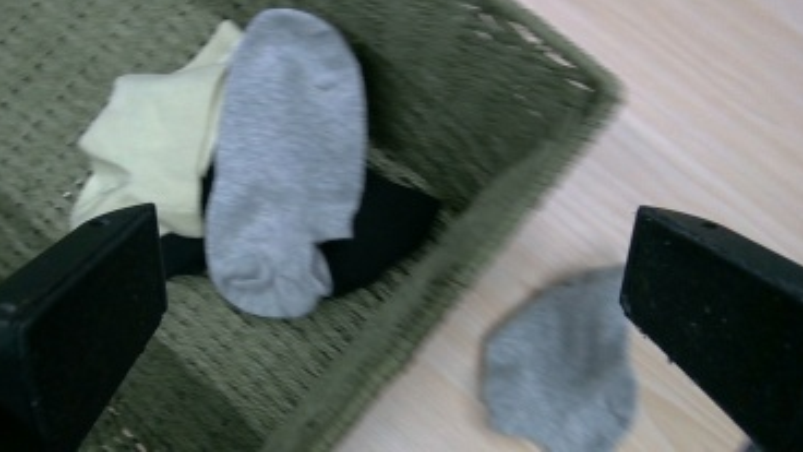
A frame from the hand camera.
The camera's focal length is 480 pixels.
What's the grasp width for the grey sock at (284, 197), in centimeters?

~7.4 cm

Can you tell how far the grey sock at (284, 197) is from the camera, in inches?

~9.4 in

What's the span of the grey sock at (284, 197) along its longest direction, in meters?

~0.155 m

